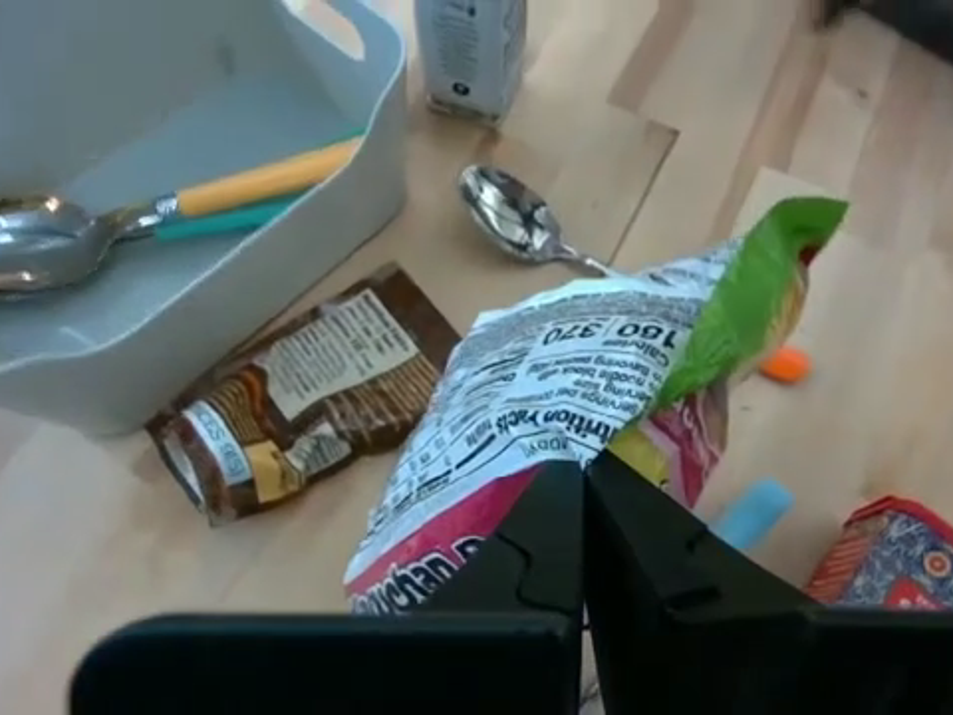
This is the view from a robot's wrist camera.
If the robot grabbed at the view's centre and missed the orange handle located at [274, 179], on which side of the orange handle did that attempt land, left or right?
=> Right.
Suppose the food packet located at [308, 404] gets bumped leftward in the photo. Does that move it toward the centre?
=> No.
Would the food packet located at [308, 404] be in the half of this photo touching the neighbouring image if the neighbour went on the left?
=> Yes.
